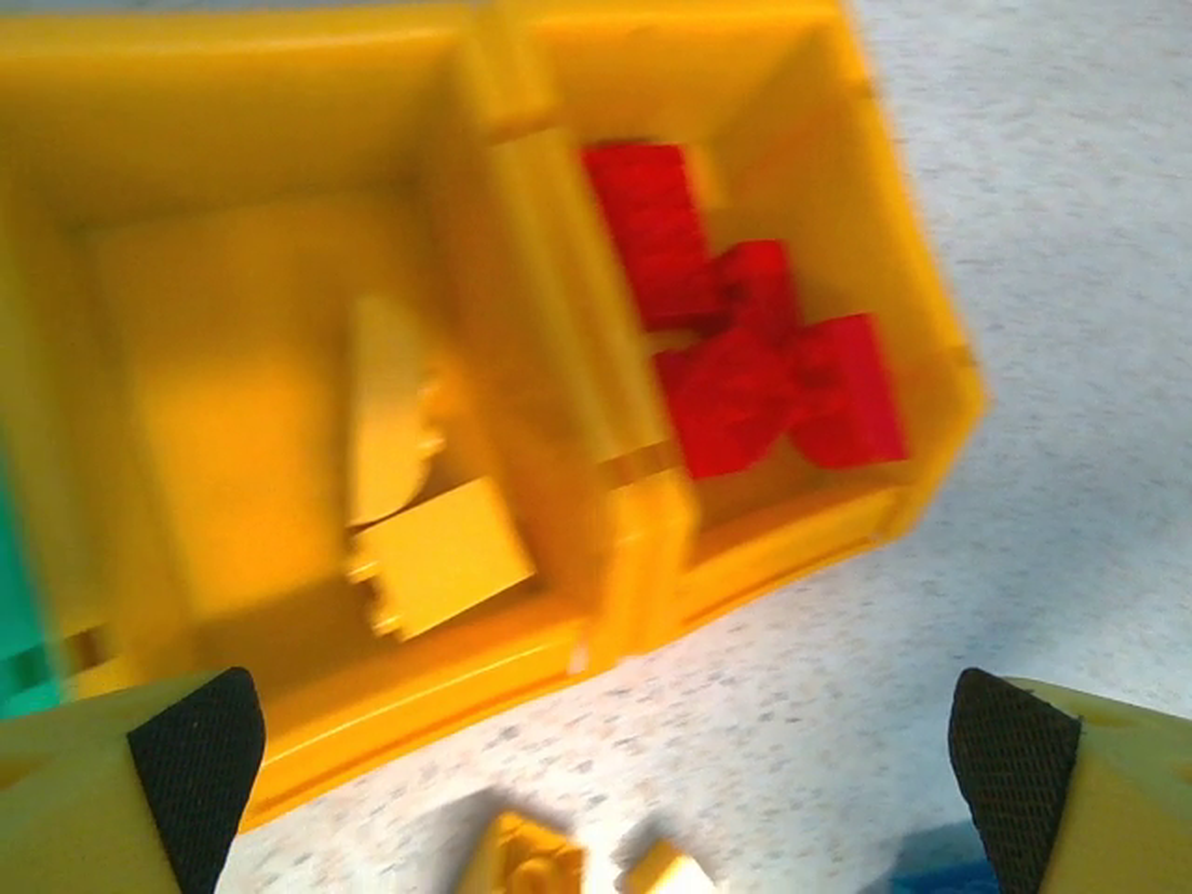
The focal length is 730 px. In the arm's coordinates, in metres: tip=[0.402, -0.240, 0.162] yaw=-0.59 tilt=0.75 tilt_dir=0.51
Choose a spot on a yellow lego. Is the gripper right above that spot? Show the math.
Yellow lego: pixel (524, 857)
Going straight down, the gripper lands at: (446, 642)
Gap right in the picture ≈ 0.031 m
Gap up in the picture ≈ -0.067 m
Picture right, in the arm's axes = (cos(yaw), sin(yaw)) = (cos(-0.59), sin(-0.59)) = (0.831, -0.556)
Picture up, in the arm's axes = (-sin(yaw), cos(yaw)) = (0.556, 0.831)
Move = gap right * picture right + gap up * picture up = 0.031 * (0.831, -0.556) + (-0.067) * (0.556, 0.831) = (-0.011, -0.073) m
Goal = tip + move = (0.402, -0.240) + (-0.011, -0.073) = (0.391, -0.313) m
Distance to move = sqrt((-0.011)^2 + (-0.073)^2) = 0.074 m
Lined up (within 0.02 m)? 0.074 >= 0.02, so no
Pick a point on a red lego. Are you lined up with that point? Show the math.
Red lego: pixel (639, 177)
Going straight down, the gripper lands at: (446, 642)
Gap right in the picture ≈ 0.062 m
Gap up in the picture ≈ 0.155 m
Picture right, in the arm's axes = (cos(yaw), sin(yaw)) = (cos(-0.59), sin(-0.59)) = (0.831, -0.556)
Picture up, in the arm's axes = (-sin(yaw), cos(yaw)) = (0.556, 0.831)
Move = gap right * picture right + gap up * picture up = 0.062 * (0.831, -0.556) + 0.155 * (0.556, 0.831) = (0.138, 0.094) m
Goal = tip + move = (0.402, -0.240) + (0.138, 0.094) = (0.540, -0.146) m
Distance to move = sqrt(0.138^2 + 0.094^2) = 0.167 m
Lined up (within 0.02 m)? 0.167 >= 0.02, so no
